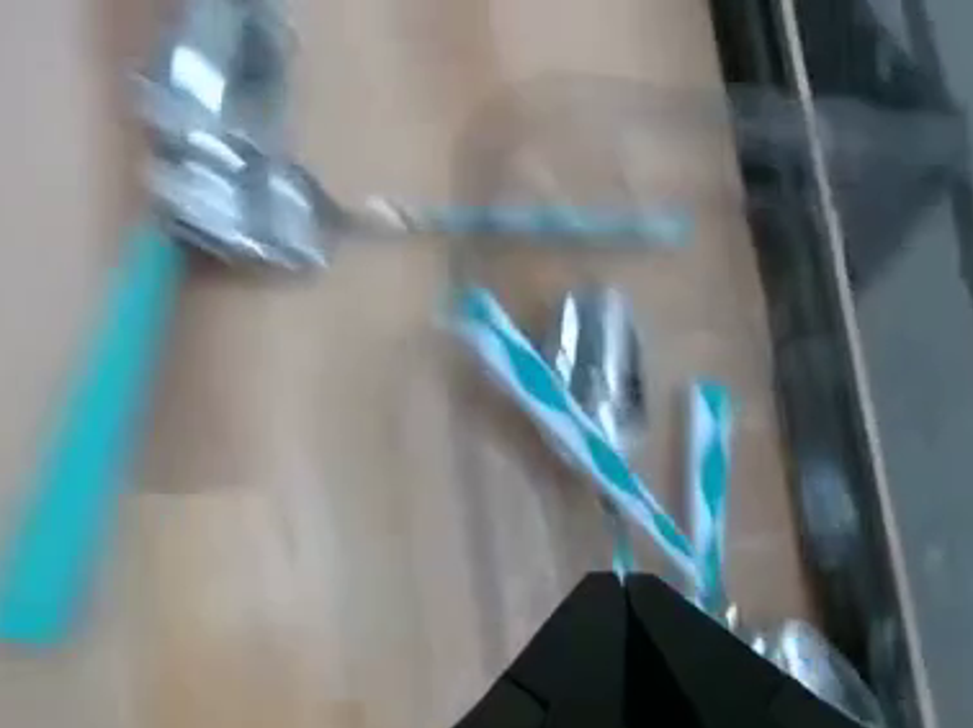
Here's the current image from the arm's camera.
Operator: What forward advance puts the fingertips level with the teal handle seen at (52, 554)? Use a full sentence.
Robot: In the gripper's forward direction, the gap from the tips to the teal handle seen at (52, 554) measures 8.5 centimeters.
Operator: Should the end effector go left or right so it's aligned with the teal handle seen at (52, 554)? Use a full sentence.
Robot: To bring the tool in line with the teal handle seen at (52, 554), nudge it left.
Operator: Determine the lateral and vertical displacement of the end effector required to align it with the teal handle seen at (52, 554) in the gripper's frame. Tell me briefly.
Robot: You'd move 13.0 centimeters to the left and 3.5 centimeters down.
